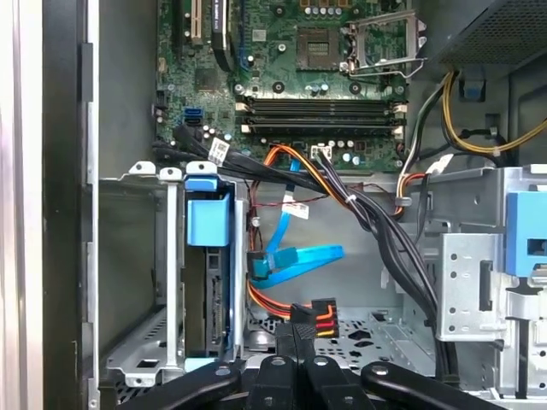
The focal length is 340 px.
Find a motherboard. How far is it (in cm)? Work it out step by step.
Pixel: (253, 70)
Edges: (157, 83), (406, 87)
Apparent size = sqrt((406 - 157)^2 + (87 - 83)^2) = 249 px
Real size ≈ 24.4 cm
Depth = focal length * real size / apparent size = 340 * 24.4 / 249 = 33.3 cm
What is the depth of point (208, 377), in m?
0.103
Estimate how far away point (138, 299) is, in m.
0.296
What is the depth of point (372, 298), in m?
0.352
